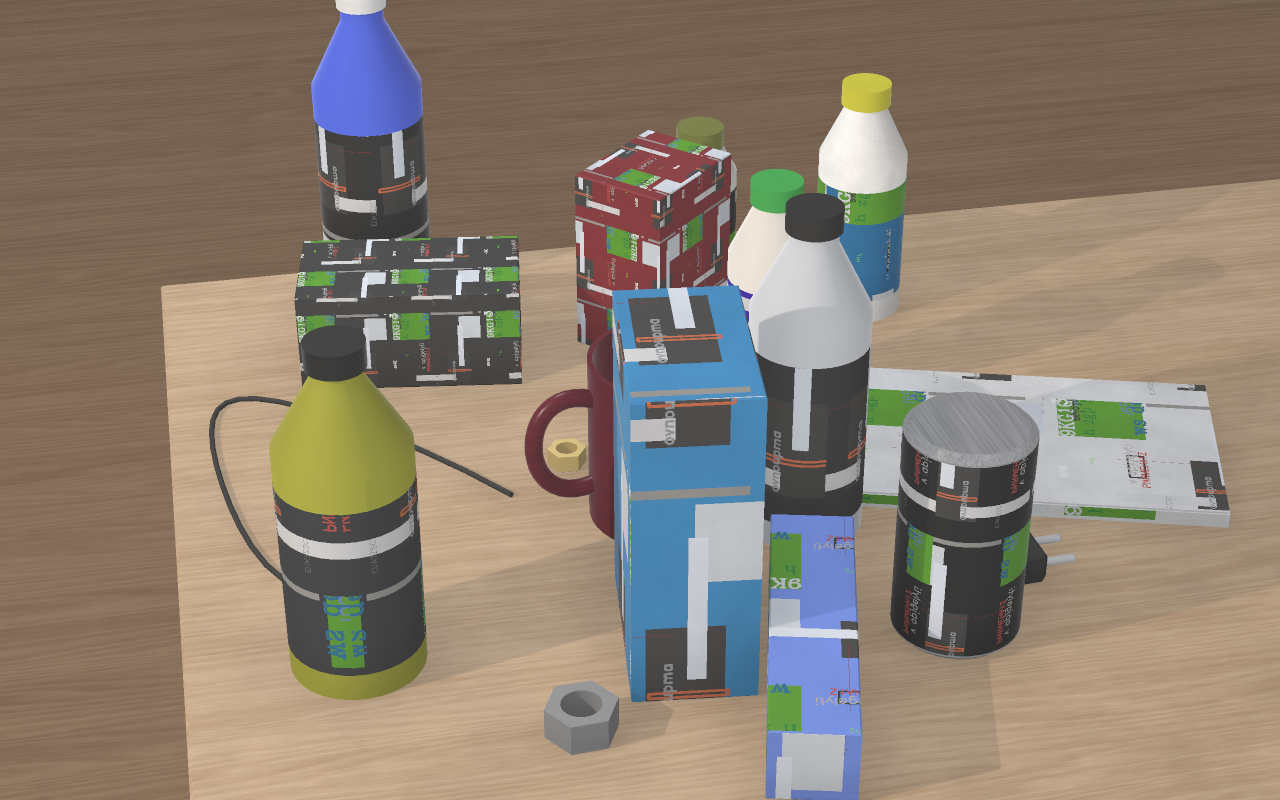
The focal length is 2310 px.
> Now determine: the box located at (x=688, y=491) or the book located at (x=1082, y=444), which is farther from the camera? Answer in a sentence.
The farther one is the book.
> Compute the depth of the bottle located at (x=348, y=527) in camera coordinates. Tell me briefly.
Depth: 3.6 feet.
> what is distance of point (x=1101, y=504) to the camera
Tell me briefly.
4.1 feet.
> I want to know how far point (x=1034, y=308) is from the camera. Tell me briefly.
About 4.8 feet from the camera.
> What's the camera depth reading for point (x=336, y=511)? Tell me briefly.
Around 3.5 feet.
